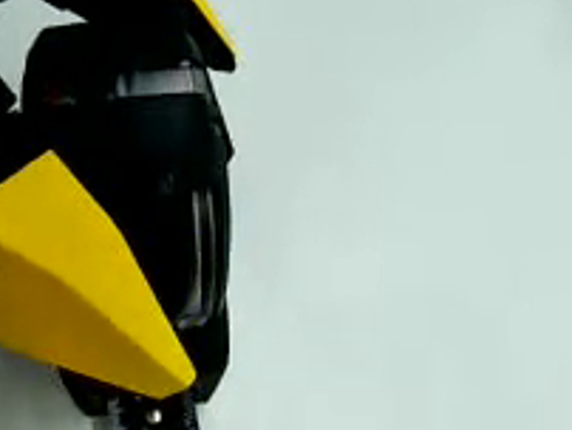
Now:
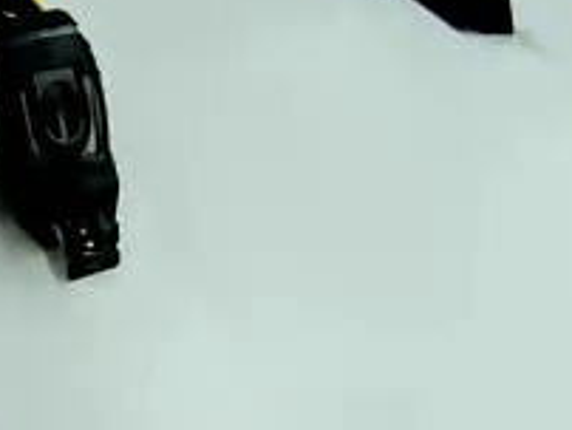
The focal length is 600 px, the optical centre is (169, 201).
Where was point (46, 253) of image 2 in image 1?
[95, 399]
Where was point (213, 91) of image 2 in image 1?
[395, 139]
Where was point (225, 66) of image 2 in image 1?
[415, 96]
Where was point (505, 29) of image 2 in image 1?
out of view
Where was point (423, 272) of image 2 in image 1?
out of view
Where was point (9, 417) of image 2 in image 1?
out of view
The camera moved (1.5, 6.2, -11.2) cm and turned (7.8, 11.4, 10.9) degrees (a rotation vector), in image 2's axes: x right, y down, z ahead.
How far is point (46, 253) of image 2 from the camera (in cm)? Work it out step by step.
Match in image 1: (95, 399)
Lens distortion: too large to triangulate
Estimated depth: about 26.3 cm
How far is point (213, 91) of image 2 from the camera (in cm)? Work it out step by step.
Match in image 1: (395, 139)
Lens distortion: too large to triangulate
Estimated depth: about 36.4 cm
